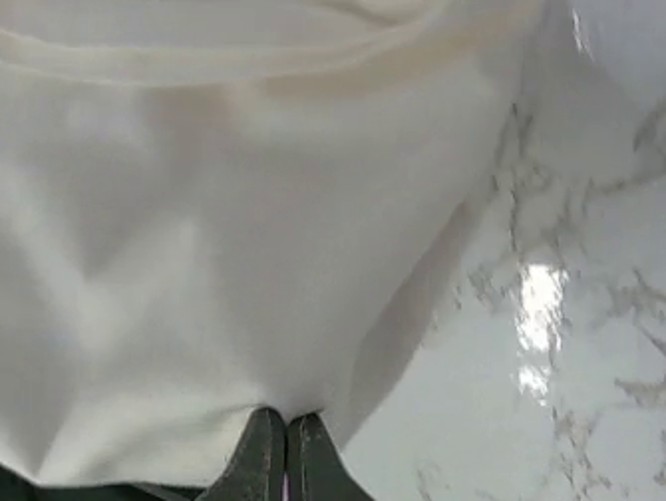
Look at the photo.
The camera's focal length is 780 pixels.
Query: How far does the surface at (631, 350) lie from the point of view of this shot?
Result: The surface at (631, 350) sits about 9.8 inches away.
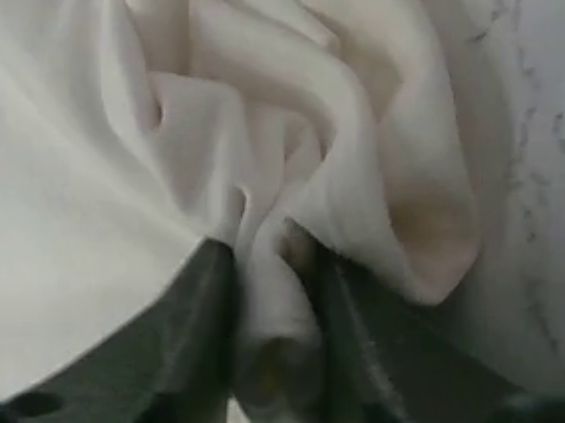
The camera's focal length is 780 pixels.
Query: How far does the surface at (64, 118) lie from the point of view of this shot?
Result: The surface at (64, 118) sits about 6.3 inches away.
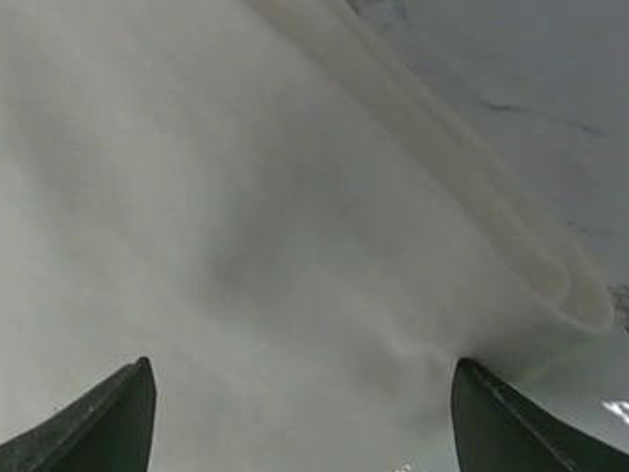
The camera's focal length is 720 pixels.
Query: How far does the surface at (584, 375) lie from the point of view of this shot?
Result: The surface at (584, 375) sits about 5.5 inches away.
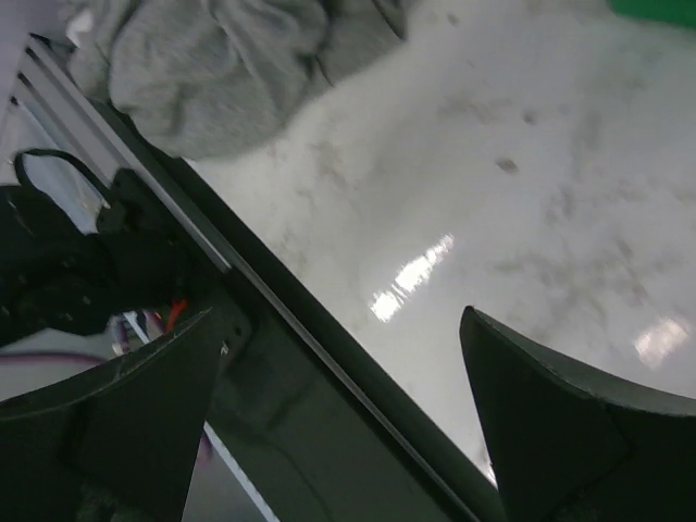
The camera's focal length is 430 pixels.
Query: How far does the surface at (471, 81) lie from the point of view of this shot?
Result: The surface at (471, 81) sits about 9.0 inches away.
